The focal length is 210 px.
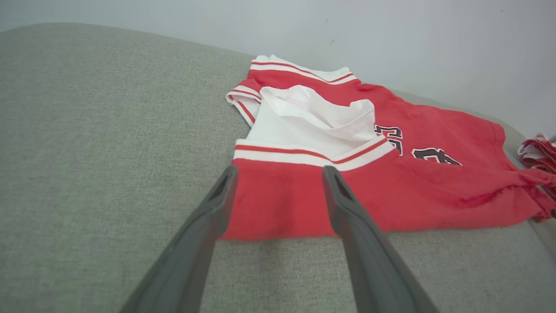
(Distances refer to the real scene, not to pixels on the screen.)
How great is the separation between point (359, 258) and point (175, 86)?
0.218 m

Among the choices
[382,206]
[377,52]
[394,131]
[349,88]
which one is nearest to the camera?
[382,206]

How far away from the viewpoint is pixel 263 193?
138 millimetres

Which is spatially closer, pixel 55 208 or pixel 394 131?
pixel 55 208

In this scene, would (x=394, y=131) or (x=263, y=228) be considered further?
(x=394, y=131)

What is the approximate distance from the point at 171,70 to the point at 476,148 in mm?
417

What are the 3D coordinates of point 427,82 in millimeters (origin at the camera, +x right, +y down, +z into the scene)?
(435, -197, 597)

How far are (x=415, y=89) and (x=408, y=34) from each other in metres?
0.181

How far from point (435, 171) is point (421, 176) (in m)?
0.019

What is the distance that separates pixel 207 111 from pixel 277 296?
158 mm

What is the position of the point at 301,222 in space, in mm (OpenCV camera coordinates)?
(16, 48, 140)

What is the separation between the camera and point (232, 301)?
0.115 meters

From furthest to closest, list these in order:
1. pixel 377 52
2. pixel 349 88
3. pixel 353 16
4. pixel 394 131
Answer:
pixel 377 52 > pixel 353 16 > pixel 349 88 > pixel 394 131

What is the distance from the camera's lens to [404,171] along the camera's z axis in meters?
0.205

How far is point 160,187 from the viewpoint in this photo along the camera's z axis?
0.141 metres

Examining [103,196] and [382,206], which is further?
[382,206]

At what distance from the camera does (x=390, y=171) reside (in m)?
0.195

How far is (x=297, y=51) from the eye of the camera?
494 millimetres

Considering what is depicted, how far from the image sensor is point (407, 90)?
61.1cm

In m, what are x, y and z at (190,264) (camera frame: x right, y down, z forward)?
(-0.025, 0.033, 0.060)

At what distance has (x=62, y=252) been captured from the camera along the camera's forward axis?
10.7 cm

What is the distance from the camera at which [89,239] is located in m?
0.114

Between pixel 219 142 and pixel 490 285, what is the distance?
26.0cm
